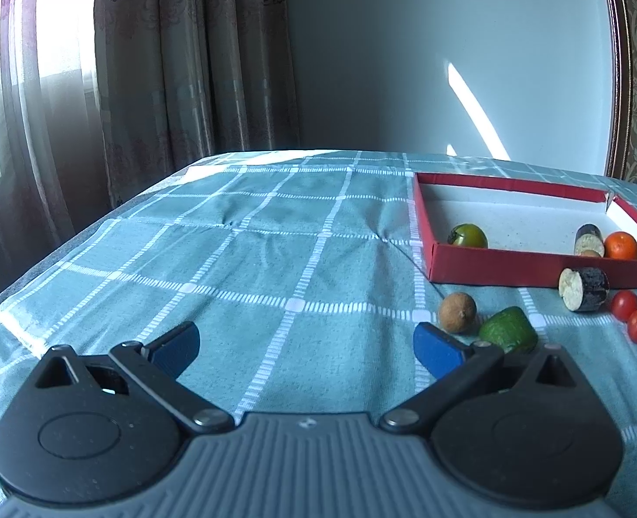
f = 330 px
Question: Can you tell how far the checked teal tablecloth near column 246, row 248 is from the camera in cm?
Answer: 30.1 centimetres

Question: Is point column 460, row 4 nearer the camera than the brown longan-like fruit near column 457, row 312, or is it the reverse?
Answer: the brown longan-like fruit near column 457, row 312

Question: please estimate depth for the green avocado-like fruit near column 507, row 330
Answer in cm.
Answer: 15.9 centimetres

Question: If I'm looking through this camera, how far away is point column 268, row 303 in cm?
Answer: 23.0 centimetres

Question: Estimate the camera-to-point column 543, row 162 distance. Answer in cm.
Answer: 90.1 centimetres

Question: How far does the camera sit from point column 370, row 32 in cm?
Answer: 96.5 centimetres

